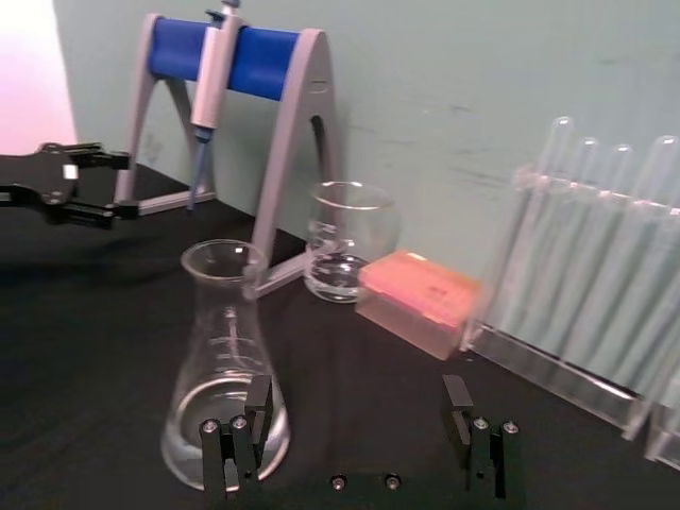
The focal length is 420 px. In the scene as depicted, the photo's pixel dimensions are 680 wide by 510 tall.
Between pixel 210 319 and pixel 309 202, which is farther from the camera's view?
pixel 309 202

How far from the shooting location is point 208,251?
24.5 cm

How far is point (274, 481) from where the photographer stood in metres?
0.28

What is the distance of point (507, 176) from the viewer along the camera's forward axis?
1.363 ft

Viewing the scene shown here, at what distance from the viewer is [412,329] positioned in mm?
421

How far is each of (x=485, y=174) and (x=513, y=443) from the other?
343 millimetres

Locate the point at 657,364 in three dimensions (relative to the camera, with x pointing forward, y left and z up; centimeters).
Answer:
(37.4, -28.9, -9.9)

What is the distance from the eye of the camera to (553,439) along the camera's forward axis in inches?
13.16

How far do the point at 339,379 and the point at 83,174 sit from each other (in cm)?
64.5

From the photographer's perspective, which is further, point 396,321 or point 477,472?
point 396,321

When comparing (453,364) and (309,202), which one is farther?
(309,202)

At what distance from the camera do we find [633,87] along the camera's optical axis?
0.33 m

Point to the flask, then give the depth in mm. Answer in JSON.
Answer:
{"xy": [226, 366], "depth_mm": 245}

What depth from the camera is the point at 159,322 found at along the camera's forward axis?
40.7 centimetres

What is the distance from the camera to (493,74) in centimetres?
39.5

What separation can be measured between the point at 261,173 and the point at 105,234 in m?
0.23

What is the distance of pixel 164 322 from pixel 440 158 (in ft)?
1.09

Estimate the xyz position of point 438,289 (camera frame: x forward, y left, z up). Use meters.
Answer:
(0.428, -0.103, -0.035)
